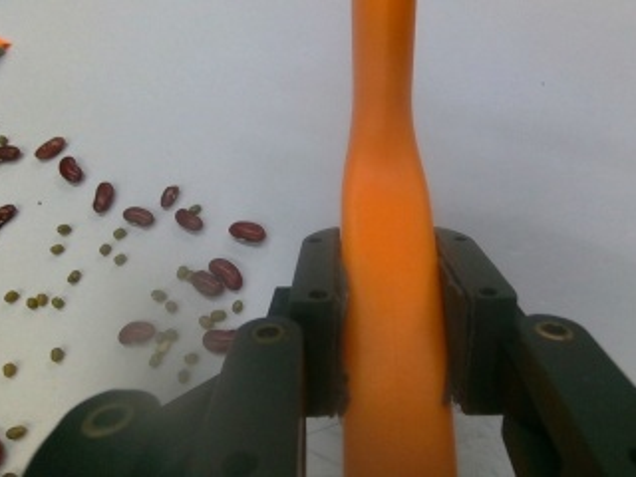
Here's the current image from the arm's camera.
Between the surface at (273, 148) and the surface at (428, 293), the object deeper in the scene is the surface at (273, 148).
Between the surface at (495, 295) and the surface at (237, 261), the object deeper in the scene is the surface at (237, 261).
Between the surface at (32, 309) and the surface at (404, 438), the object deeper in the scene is the surface at (32, 309).
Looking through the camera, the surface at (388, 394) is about 7.7 cm away.
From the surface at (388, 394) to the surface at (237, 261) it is 11.8 cm.
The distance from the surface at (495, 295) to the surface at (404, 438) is 3.0 cm.
